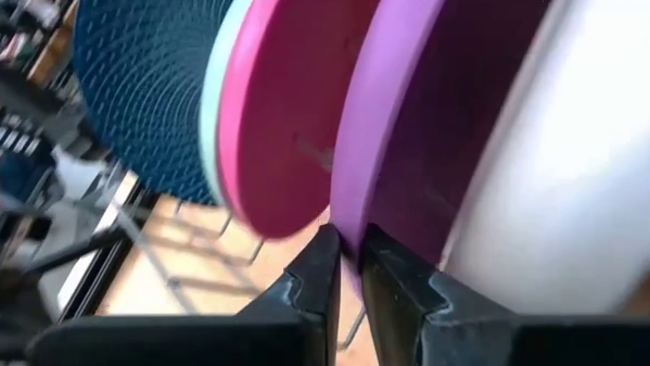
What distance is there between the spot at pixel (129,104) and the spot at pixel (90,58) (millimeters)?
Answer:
Somewhere around 34mm.
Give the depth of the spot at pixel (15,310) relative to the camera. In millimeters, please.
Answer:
Estimated at 307mm.
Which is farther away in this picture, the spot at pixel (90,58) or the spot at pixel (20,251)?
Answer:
It would be the spot at pixel (20,251).
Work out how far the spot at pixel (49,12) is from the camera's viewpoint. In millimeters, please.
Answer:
Around 1715mm.
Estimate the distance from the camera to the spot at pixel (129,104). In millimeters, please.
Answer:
The depth is 227mm.
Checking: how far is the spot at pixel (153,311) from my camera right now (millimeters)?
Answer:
That's 491mm.
